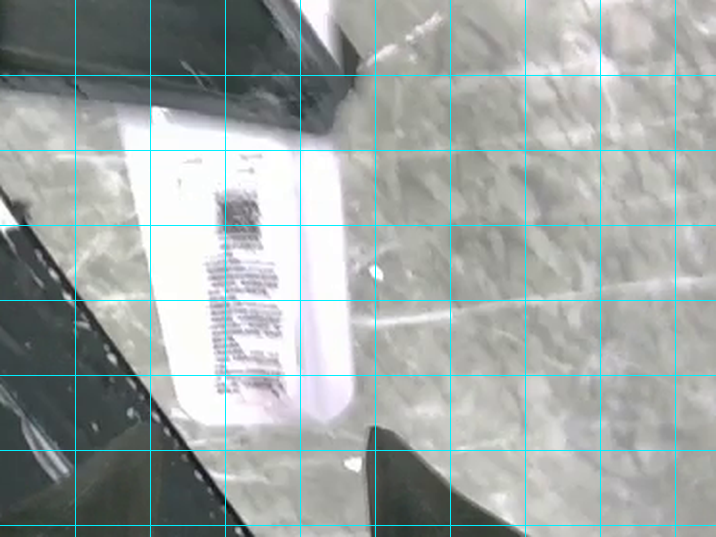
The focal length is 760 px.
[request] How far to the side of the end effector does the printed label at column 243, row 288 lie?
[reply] left: 5 mm
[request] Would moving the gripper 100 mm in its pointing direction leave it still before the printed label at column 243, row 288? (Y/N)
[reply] N
